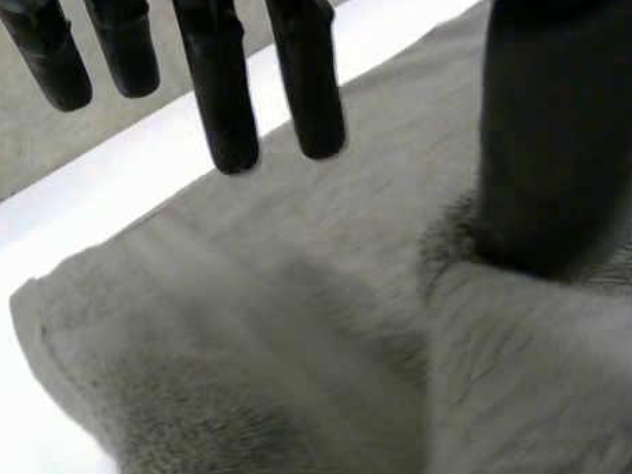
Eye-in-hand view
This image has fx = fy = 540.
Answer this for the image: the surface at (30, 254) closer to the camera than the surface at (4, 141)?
Yes
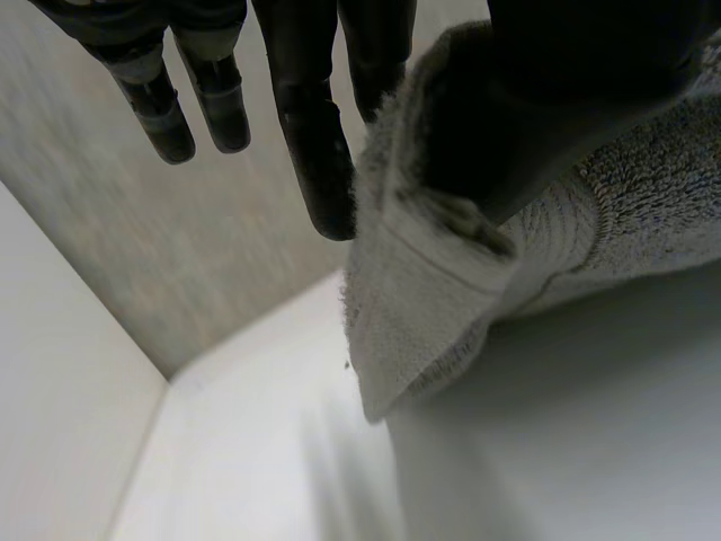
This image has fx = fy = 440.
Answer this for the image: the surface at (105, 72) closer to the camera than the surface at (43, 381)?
No
